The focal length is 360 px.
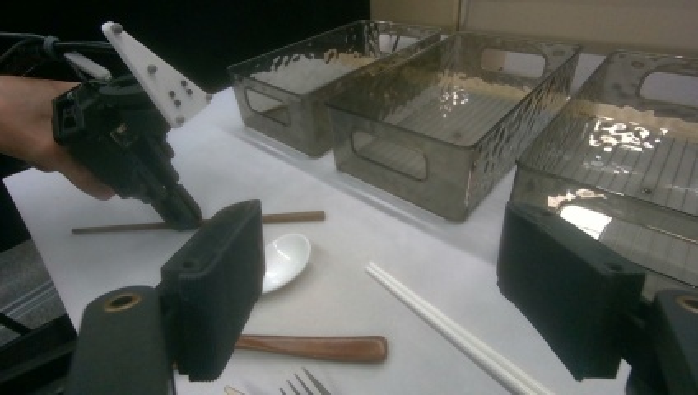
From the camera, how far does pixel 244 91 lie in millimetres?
435

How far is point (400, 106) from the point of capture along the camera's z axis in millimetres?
437

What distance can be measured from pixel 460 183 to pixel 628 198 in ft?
0.349

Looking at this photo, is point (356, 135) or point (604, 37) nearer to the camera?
point (356, 135)

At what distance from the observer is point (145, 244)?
0.326 metres

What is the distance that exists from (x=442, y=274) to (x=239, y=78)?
0.325m

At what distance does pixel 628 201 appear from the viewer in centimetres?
19.9

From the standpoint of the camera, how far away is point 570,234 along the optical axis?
0.259 ft

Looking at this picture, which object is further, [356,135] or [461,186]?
[356,135]

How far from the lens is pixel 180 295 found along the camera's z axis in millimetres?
65

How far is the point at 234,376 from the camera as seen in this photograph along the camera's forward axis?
0.733 ft

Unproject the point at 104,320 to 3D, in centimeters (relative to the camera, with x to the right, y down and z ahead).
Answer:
(-4.0, 2.0, 5.8)

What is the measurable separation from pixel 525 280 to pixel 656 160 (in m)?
0.362

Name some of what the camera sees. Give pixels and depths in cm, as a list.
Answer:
- chopstick (280,218): 33.3 cm
- brown spoon (318,348): 22.4 cm
- white spoon (283,260): 27.6 cm

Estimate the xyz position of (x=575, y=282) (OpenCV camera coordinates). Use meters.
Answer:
(0.046, 0.017, 0.072)

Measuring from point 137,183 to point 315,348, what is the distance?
0.602 feet

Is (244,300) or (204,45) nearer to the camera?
(244,300)

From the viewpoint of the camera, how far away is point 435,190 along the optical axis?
298 mm
